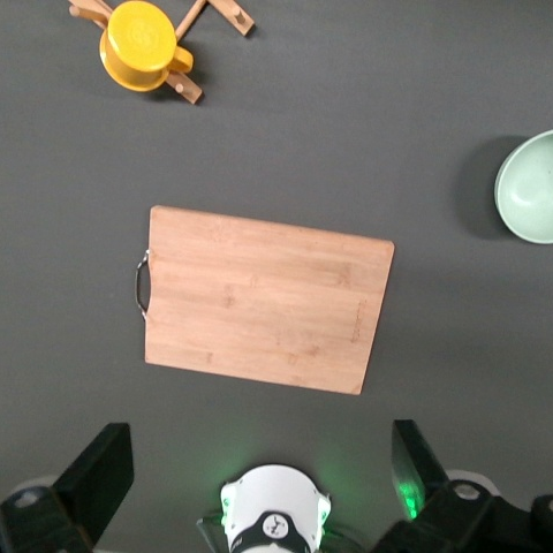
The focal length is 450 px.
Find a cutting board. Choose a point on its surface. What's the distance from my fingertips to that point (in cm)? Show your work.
Where the fingertips would meet: at (263, 450), depth ≈ 16.4 cm
Cutting board: at (258, 300), depth ≈ 63.2 cm
Ahead = object depth - fingertip depth = 63.2 - 16.4 = 46.8 cm
Right of the fingertips ≈ -3.6 cm
Down from the fingertips ≈ -3.6 cm
Distance = sqrt(ahead^2 + right^2 + down^2) = sqrt(46.8^2 + (-3.6)^2 + (-3.6)^2) = 47.1 cm
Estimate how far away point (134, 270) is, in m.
0.64
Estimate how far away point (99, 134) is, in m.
0.58
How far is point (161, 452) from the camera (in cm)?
74.0
